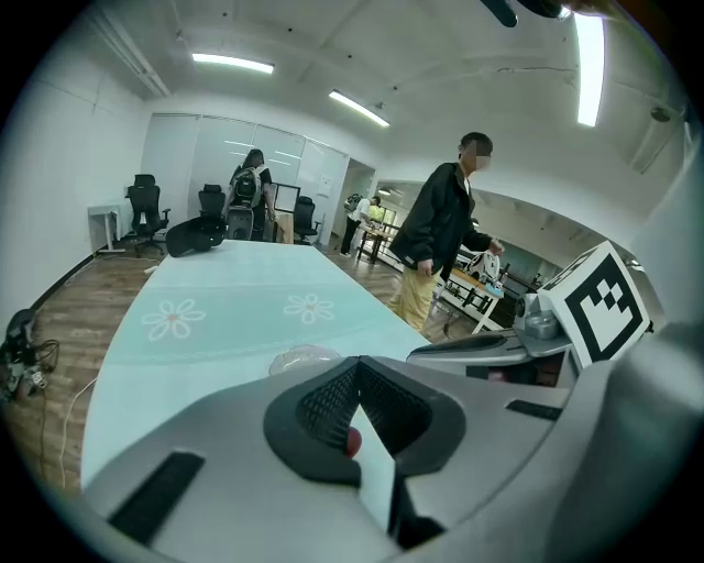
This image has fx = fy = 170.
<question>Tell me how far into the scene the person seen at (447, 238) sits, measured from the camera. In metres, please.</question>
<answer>0.840 metres.</answer>
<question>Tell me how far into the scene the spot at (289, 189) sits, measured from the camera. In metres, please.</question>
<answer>2.228 metres.</answer>
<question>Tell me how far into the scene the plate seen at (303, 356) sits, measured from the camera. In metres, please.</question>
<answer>0.307 metres.</answer>
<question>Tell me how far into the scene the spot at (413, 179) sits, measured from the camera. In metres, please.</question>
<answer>3.039 metres.</answer>
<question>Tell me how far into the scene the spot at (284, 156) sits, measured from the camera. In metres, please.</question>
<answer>2.497 metres.</answer>
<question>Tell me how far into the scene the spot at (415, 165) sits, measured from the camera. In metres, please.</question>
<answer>2.945 metres.</answer>
